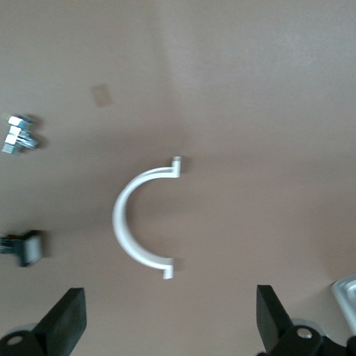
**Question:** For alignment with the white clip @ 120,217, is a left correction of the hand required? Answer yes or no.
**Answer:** Yes

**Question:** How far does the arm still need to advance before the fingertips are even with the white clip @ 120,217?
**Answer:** ~28.3 cm

